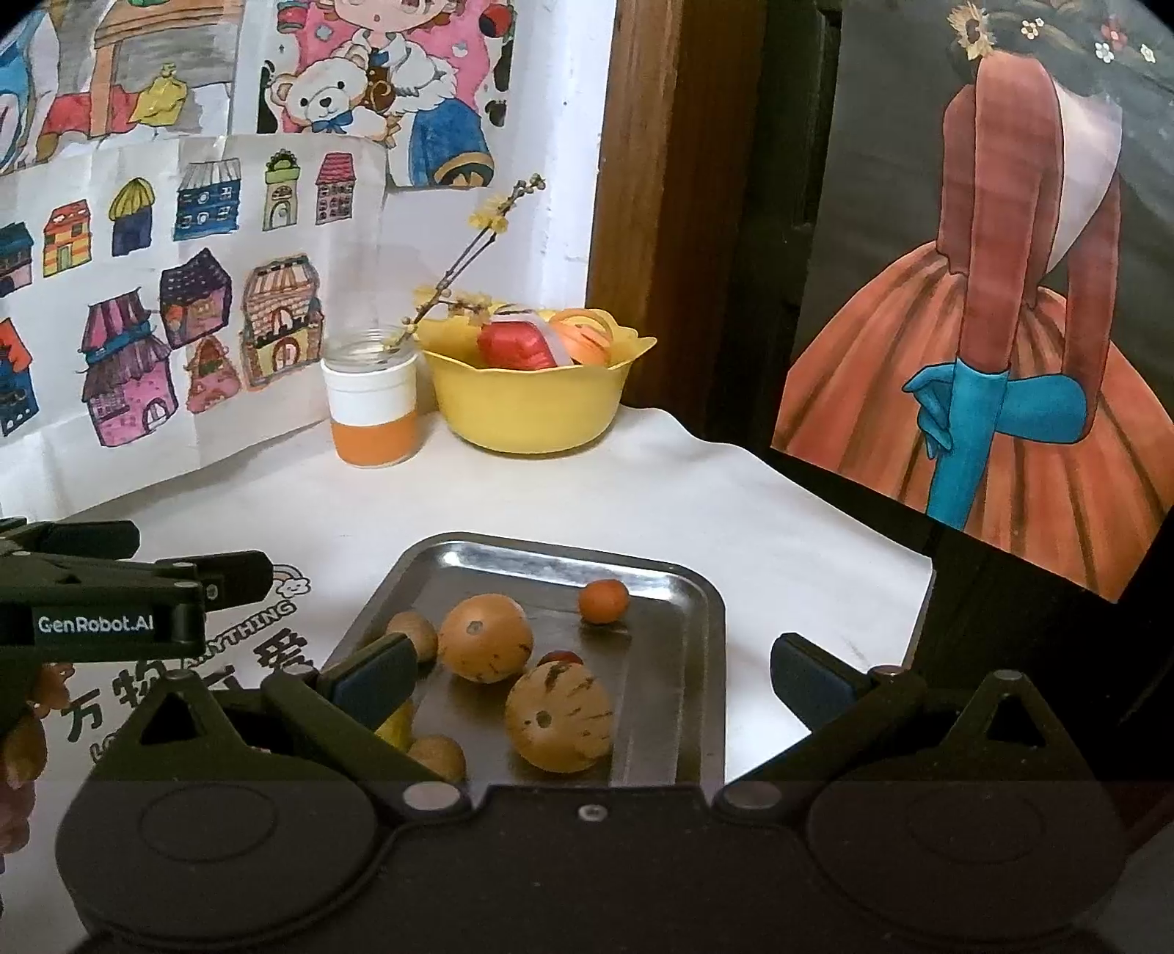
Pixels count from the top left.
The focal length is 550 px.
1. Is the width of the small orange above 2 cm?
yes
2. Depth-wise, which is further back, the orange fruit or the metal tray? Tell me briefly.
That would be the orange fruit.
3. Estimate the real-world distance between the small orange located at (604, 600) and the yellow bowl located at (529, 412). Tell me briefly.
That's roughly 18.9 cm.
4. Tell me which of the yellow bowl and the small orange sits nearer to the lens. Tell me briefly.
I'd say the small orange.
